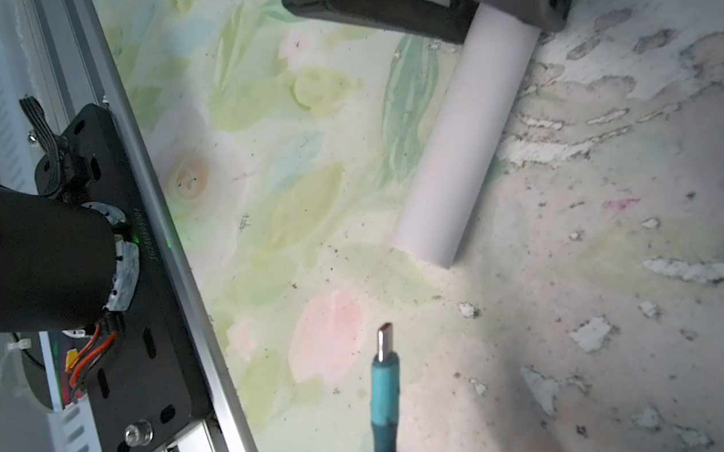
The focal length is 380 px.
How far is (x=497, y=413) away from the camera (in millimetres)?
132

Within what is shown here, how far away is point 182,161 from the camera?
230mm

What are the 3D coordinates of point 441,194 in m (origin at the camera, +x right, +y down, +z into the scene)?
(0.029, -0.010, 0.138)

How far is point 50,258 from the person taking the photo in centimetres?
18.0

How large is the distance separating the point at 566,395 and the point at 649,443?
0.083 ft

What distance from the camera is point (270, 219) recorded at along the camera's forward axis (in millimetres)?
194

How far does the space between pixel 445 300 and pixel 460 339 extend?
15mm

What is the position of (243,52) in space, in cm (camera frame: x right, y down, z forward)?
(-6.4, -8.8, 22.2)

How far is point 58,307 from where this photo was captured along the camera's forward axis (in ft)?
0.617

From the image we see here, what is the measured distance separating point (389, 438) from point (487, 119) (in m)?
0.103

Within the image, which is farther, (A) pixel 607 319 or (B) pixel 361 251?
(B) pixel 361 251

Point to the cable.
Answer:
(384, 399)

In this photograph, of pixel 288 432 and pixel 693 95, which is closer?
pixel 693 95

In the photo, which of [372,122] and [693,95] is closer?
[693,95]

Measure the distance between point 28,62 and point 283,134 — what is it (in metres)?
0.263

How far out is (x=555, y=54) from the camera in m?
0.147

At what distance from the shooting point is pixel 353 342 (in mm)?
162

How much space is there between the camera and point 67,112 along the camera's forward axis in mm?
293
